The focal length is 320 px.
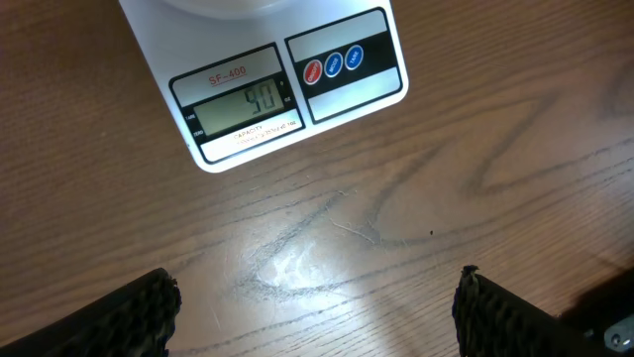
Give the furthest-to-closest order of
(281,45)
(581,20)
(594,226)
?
(594,226)
(581,20)
(281,45)

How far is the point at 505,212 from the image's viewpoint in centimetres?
27.0

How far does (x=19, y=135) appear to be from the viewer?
0.628ft

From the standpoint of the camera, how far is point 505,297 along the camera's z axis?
8.1 cm

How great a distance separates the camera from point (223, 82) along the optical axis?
191mm

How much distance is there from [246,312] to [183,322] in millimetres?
44

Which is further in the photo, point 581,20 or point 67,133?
point 581,20

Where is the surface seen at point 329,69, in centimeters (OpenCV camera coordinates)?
(0.6, -6.9, 20.4)

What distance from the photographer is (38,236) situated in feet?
0.661

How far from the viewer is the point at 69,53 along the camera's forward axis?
0.625 feet

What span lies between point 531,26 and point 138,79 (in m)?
0.289

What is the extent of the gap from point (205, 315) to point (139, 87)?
162 mm

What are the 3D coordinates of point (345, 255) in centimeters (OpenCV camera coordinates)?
(2.0, 5.8, 24.6)

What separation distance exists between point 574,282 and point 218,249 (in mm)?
321

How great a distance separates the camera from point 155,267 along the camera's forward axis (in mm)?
219

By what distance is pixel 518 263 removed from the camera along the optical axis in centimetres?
28.1

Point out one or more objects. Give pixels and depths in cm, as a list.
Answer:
- scale (149, 40): 17.7 cm

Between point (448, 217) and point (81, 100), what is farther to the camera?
point (448, 217)
